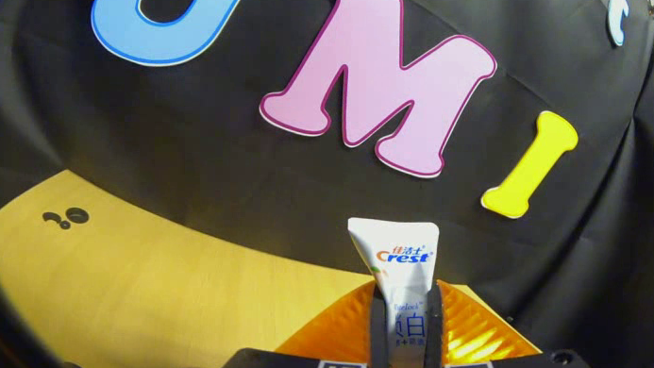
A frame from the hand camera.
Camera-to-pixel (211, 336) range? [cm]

The depth is 38.0 cm.

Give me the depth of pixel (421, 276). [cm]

Its depth is about 12.3 cm.

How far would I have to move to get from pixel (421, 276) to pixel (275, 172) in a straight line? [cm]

That's roughly 45.5 cm.

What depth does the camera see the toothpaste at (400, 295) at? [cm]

Close to 12.1 cm.

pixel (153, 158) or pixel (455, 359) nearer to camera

Looks like pixel (455, 359).

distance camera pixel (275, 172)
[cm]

Maybe 55.1 cm.

